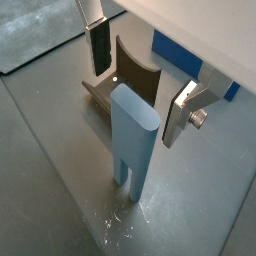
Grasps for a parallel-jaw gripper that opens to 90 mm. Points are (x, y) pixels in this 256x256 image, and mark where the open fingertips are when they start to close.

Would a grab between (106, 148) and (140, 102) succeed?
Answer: Yes

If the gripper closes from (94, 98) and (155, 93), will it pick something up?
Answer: No

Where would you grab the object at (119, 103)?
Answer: [[96, 134], [164, 123]]

